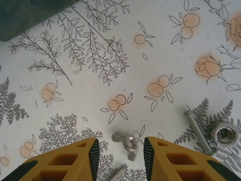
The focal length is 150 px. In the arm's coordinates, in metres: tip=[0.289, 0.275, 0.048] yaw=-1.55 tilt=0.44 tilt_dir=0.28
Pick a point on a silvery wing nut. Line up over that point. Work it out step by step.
Silvery wing nut: pixel (127, 143)
Going straight down, the gripper lands at: (126, 128)
Gap right in the picture ~ 0.002 m
Gap up in the picture ~ -0.012 m
Picture right, in the arm's axes = (cos(yaw), sin(yaw)) = (cos(-1.55), sin(-1.55)) = (0.021, -1.000)
Picture up, in the arm's axes = (-sin(yaw), cos(yaw)) = (1.000, 0.021)
Move = gap right * picture right + gap up * picture up = 0.002 * (0.021, -1.000) + (-0.012) * (1.000, 0.021) = (-0.012, -0.002) m
New position = tip + move = (0.289, 0.275) + (-0.012, -0.002) = (0.277, 0.273) m
Distance to move = sqrt((-0.012)**2 + (-0.002)**2) = 0.012 m
Lined up to begin with (within 0.02 m)? 0.012 < 0.02, so yes
